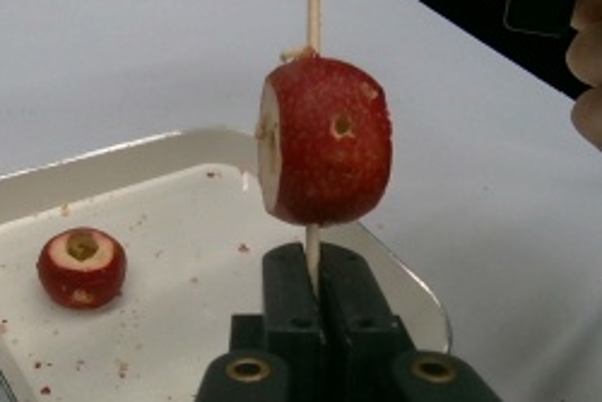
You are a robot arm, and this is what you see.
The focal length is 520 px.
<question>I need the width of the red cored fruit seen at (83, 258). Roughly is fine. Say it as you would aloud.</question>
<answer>Three centimetres.</answer>
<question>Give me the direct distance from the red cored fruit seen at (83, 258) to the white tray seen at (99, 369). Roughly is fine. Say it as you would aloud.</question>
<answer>Four centimetres.</answer>
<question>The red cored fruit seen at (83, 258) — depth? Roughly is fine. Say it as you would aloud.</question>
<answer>Eighteen centimetres.</answer>
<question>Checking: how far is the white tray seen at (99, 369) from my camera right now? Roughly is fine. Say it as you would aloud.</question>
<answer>Seventeen centimetres.</answer>
